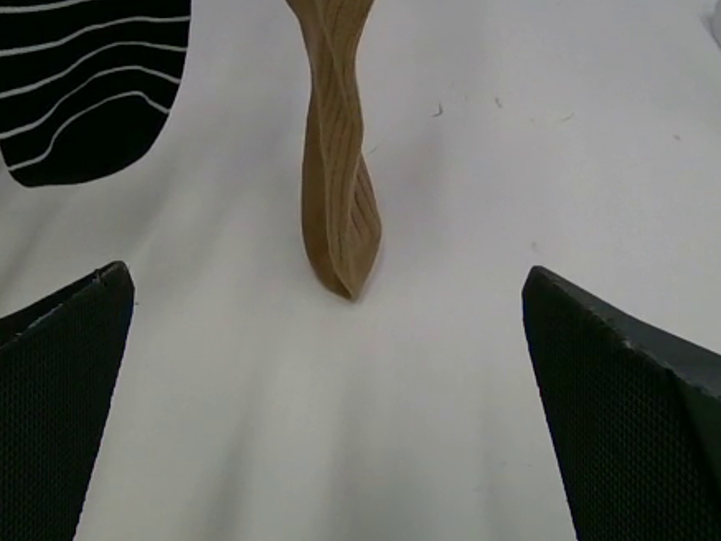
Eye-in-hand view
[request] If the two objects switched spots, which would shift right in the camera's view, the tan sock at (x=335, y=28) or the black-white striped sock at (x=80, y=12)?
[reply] the black-white striped sock
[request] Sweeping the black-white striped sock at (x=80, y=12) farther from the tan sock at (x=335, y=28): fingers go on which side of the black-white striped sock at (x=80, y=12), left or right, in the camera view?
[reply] right
